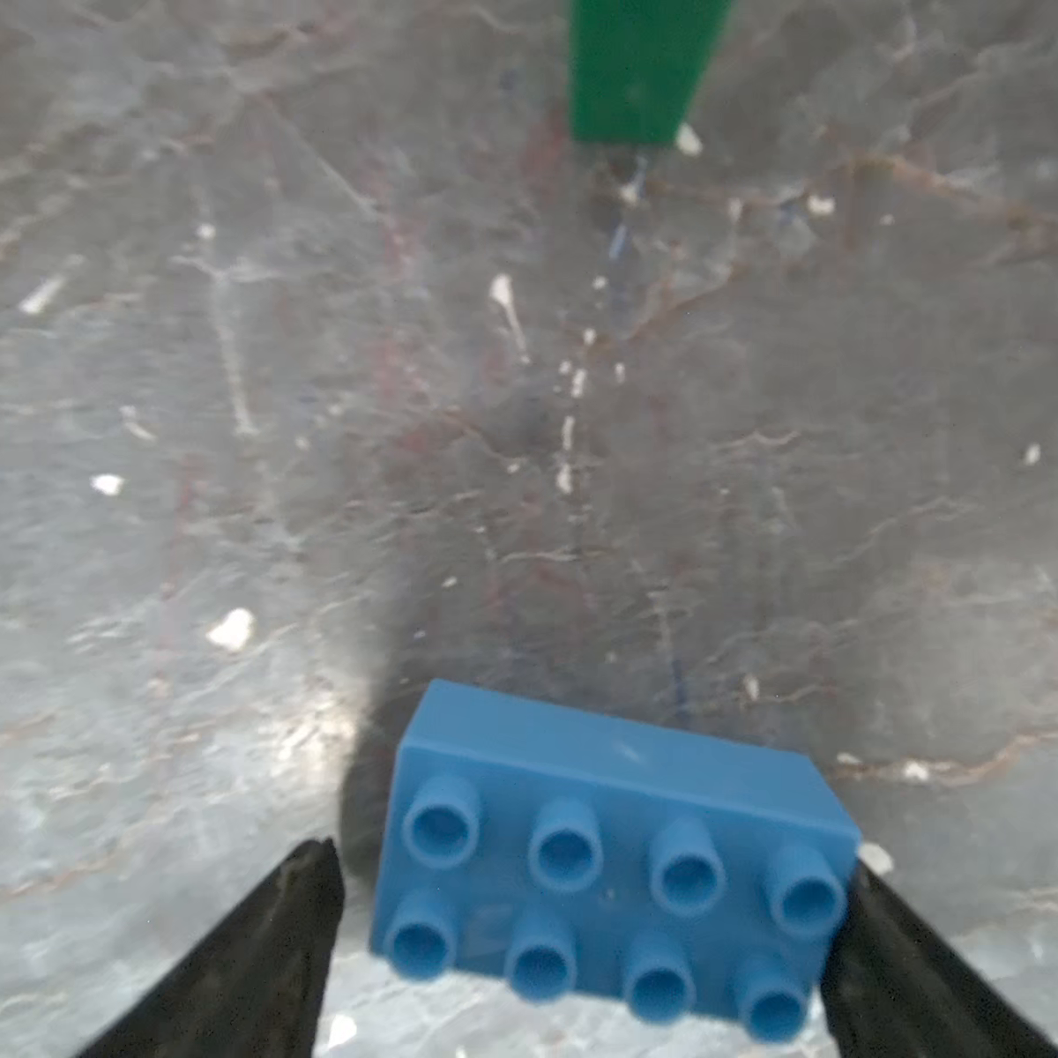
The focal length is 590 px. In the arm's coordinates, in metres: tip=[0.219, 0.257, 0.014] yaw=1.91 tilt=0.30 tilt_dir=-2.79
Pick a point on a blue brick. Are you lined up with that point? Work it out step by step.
Blue brick: at (614, 857)
Where the gripper would land: (583, 867)
Gap right in the picture ~ 0.005 m
Gap up in the picture ~ 0.013 m
Picture right, in the arm's axes = (cos(yaw), sin(yaw)) = (cos(1.91), sin(1.91)) = (-0.333, 0.943)
Picture up, in the arm's axes = (-sin(yaw), cos(yaw)) = (-0.943, -0.333)
Move = gap right * picture right + gap up * picture up = 0.005 * (-0.333, 0.943) + 0.013 * (-0.943, -0.333) = (-0.014, 0.000) m
New position = tip + move = (0.219, 0.257) + (-0.014, 0.000) = (0.205, 0.257) m
Length of the move = sqrt((-0.014)**2 + 0.000**2) = 0.014 m
Lined up (within 0.02 m)? 0.014 < 0.02, so yes
